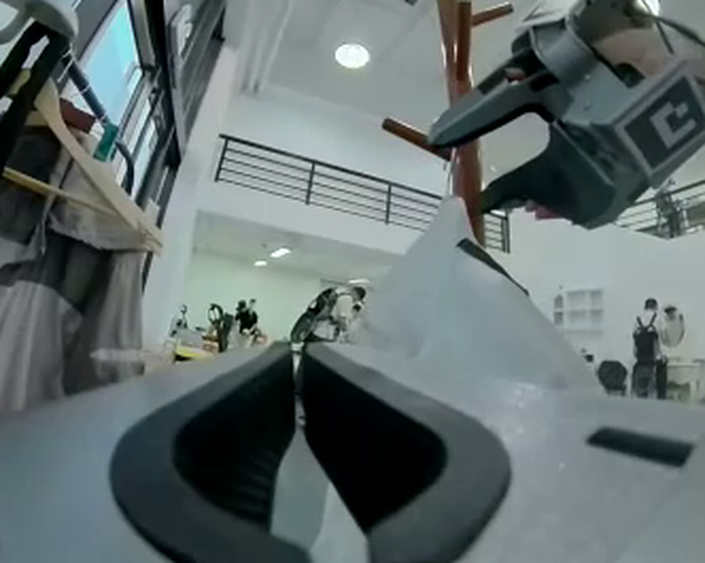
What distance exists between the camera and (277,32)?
10.425ft

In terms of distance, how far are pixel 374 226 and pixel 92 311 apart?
5.00 metres

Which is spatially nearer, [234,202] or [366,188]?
[234,202]

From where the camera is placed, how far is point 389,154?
545.4 centimetres

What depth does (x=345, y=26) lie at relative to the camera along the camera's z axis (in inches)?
139.63

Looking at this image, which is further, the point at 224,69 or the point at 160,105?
the point at 224,69

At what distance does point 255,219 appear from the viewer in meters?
4.39

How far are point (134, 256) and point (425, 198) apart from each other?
572.5 cm

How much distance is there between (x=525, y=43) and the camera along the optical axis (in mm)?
175

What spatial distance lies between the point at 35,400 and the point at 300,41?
5073 mm

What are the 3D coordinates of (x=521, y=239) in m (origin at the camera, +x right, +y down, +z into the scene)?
(3.528, -0.743, 6.457)

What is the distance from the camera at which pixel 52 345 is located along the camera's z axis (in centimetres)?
38.0

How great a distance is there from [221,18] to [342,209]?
329.6 cm

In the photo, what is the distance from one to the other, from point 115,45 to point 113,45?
0.078 ft

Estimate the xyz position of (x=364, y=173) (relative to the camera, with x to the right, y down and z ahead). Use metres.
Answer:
(0.227, -1.805, 5.204)

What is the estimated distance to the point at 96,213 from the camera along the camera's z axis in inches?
15.51

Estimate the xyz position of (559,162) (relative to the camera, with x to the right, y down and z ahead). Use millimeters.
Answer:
(162, -81, 218)

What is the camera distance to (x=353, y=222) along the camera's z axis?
5098mm

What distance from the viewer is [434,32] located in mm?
3632

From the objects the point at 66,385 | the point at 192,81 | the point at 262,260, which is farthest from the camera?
the point at 262,260

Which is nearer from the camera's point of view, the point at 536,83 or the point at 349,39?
the point at 536,83

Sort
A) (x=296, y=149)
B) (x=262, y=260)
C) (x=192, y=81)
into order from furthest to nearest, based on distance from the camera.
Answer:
1. (x=262, y=260)
2. (x=296, y=149)
3. (x=192, y=81)

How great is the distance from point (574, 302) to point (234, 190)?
565.7 cm
